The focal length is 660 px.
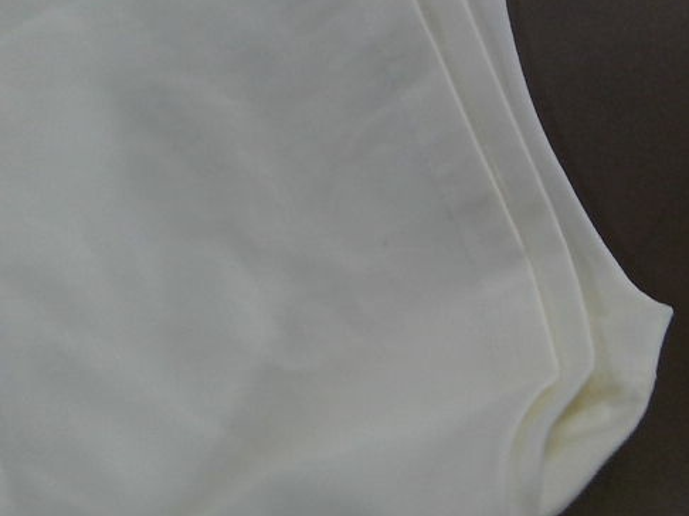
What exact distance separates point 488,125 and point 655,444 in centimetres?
12.4

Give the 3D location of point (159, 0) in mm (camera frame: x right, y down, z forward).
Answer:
(-73, -102, 264)

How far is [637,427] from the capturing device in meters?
0.220

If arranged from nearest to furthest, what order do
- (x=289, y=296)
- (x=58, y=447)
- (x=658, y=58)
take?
(x=658, y=58) < (x=289, y=296) < (x=58, y=447)

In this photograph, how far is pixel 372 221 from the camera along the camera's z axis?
0.790ft

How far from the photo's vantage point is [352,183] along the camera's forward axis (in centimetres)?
24.3

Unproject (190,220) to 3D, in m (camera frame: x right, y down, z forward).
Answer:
(-0.061, -0.015, 0.263)

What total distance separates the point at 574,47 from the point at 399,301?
107 millimetres

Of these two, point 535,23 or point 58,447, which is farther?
point 58,447

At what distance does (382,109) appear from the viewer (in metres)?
0.238

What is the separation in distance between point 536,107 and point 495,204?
37mm

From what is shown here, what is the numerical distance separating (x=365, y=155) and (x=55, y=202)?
0.451 feet

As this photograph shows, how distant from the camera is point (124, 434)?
0.266 metres

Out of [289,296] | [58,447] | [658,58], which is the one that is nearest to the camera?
[658,58]

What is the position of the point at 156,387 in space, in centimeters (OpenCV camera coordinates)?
(-7.4, 5.1, 26.4)

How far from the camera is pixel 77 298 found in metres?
0.282

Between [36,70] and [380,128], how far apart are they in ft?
0.508

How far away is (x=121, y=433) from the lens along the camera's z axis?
267 millimetres

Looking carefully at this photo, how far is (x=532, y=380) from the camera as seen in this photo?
22.3cm

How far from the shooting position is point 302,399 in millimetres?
240

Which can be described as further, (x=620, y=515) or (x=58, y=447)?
(x=58, y=447)

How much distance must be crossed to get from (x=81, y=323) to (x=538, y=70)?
20.8 cm

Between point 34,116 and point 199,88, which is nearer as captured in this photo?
point 199,88
